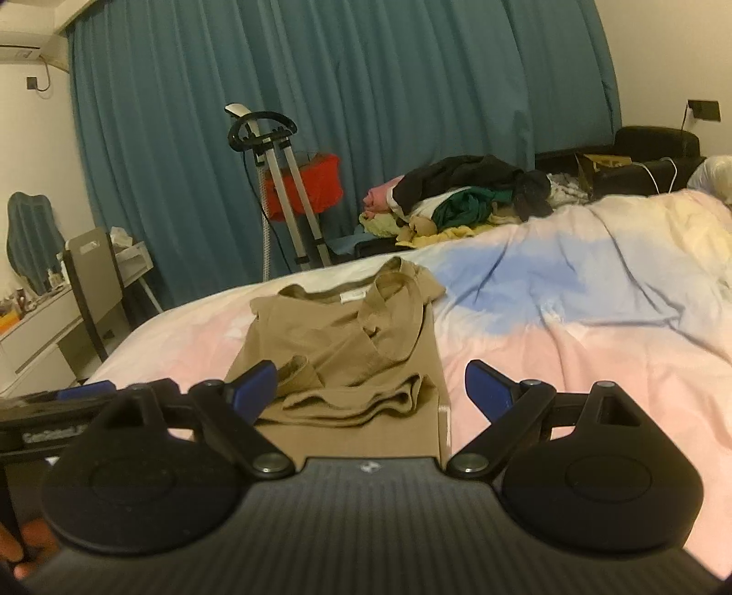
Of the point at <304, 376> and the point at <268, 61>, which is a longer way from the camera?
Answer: point at <268, 61>
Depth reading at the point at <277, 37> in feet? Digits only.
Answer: 4.1
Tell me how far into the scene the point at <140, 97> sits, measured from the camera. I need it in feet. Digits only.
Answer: 4.5
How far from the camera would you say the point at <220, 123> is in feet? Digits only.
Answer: 4.8
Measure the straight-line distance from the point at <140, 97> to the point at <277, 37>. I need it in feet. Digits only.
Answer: 2.9
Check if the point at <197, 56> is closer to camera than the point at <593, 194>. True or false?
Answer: false
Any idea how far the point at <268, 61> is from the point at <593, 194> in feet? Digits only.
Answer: 5.0
